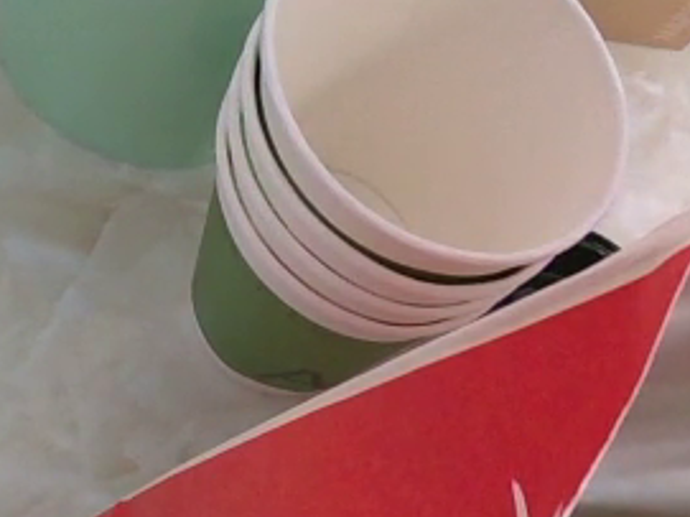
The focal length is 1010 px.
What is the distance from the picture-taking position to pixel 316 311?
0.825ft

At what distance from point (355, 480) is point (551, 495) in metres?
0.044

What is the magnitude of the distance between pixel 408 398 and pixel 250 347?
0.629ft

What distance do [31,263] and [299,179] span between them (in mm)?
158

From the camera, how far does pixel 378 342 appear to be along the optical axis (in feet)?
0.878

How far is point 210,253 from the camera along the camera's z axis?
0.312 metres

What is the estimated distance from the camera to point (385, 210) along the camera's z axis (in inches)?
12.36

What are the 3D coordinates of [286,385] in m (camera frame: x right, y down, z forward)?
(-0.019, 0.043, 0.343)

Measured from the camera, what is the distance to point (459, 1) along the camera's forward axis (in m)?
0.257

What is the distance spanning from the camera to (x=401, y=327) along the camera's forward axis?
0.251 meters

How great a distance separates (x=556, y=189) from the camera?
0.818 feet

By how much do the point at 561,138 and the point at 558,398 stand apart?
0.159 metres

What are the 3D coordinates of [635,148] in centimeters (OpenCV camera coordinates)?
(13.2, -5.0, 45.2)

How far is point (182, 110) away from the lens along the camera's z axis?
34.1 centimetres

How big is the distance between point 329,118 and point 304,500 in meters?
0.163

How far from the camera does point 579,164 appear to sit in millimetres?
245

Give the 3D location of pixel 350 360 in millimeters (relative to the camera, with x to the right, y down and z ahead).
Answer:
(2, 30, 296)

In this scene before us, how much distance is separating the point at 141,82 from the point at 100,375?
9.4 cm
